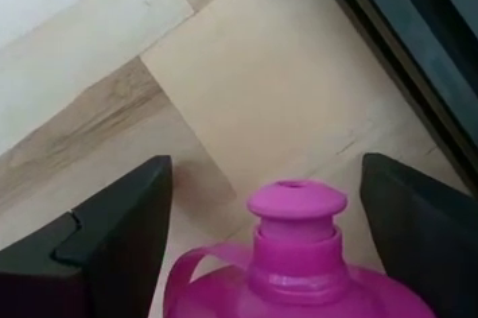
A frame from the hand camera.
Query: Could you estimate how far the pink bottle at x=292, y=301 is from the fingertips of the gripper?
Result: It measures 46 millimetres.
